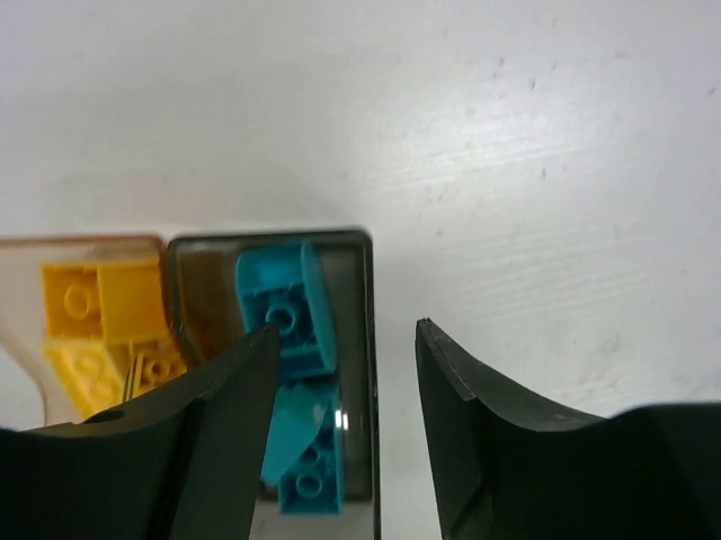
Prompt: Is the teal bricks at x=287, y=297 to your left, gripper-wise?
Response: yes

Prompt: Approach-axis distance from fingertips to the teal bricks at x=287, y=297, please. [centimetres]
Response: about 3.9 cm

